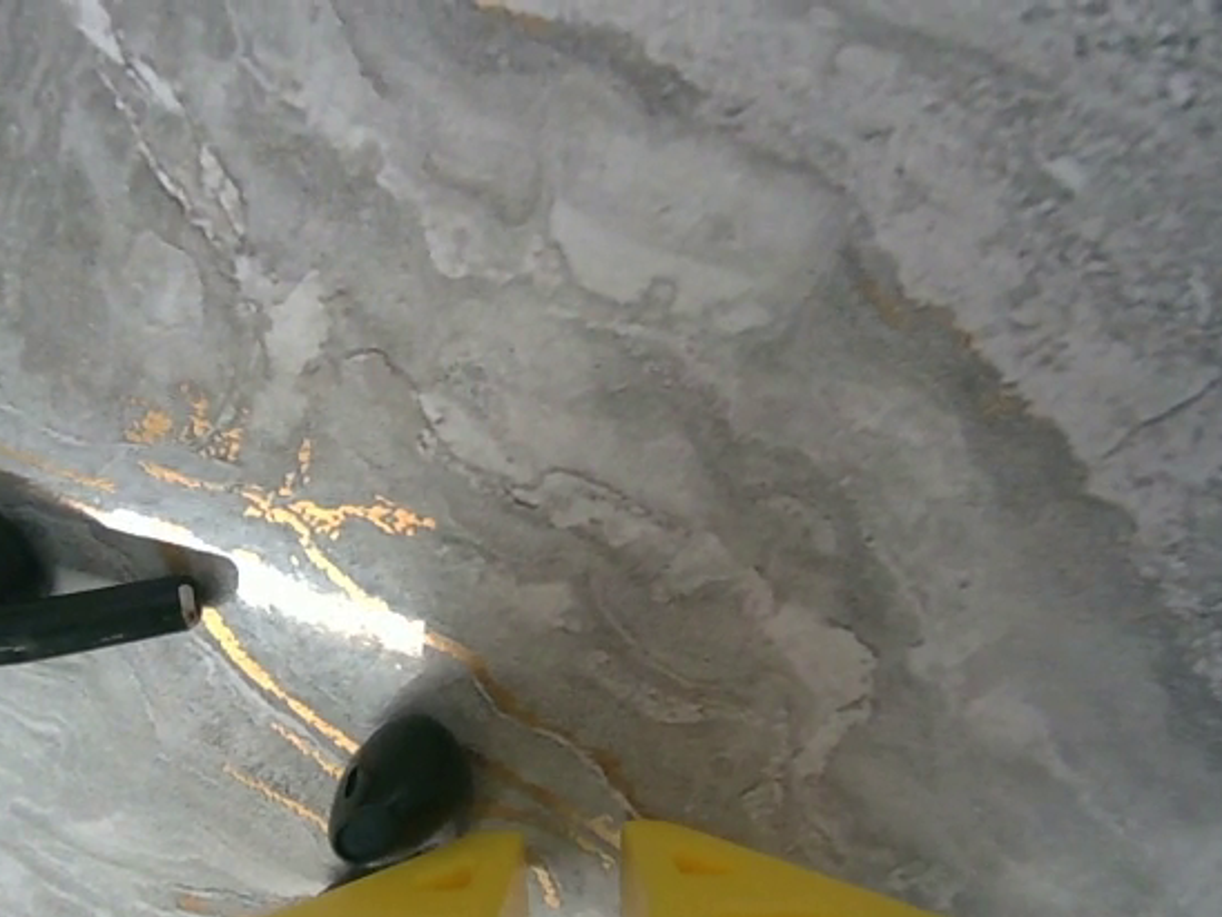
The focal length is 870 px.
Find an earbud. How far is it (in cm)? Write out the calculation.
Position in the image: (400, 786)
Edges: (336, 854), (453, 737)
Size in the image = √((453 − 336)² + (854 − 737)²) = 165 px
Real size ≈ 1.6 cm
Distance = focal length × real size / size in the image = 870 × 1.6 / 165 = 8.4 cm
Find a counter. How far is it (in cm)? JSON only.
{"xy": [783, 335], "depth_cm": 7.7}
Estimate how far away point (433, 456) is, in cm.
8.6
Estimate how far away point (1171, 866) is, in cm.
8.9
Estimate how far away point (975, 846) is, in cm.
9.1
